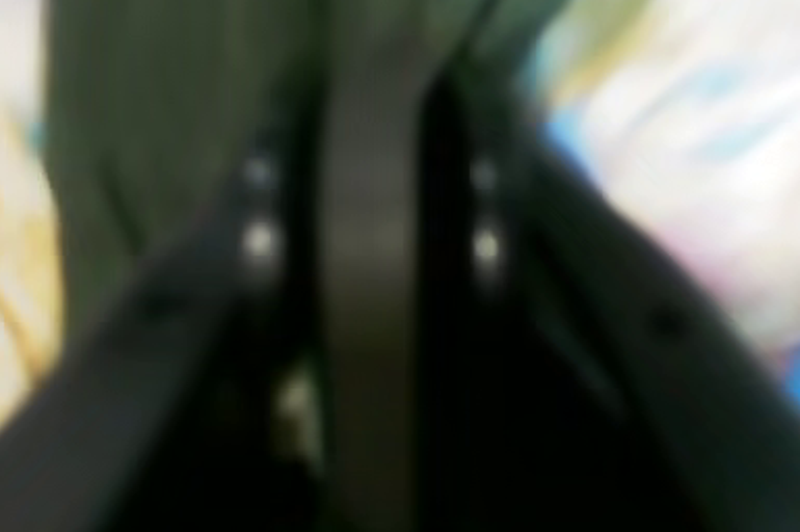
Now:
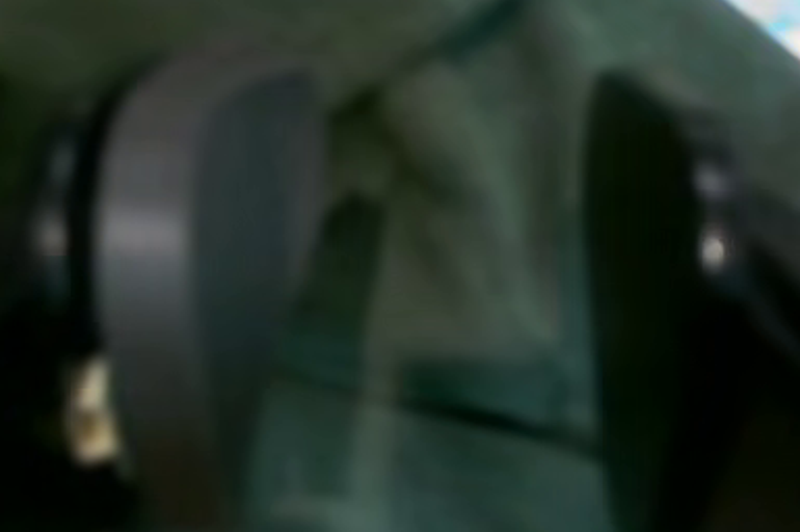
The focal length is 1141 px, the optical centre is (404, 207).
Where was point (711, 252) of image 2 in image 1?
on the gripper
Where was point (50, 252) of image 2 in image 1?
on the gripper
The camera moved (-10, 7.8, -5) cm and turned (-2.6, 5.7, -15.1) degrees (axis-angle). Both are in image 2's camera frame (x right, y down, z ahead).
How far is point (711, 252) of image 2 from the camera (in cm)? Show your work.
Match in image 1: it moves with the camera, so can't triangulate
Depth by eye ≈ 8.8 cm
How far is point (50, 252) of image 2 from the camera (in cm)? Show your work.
Match in image 1: it moves with the camera, so can't triangulate
Depth by eye ≈ 8.8 cm
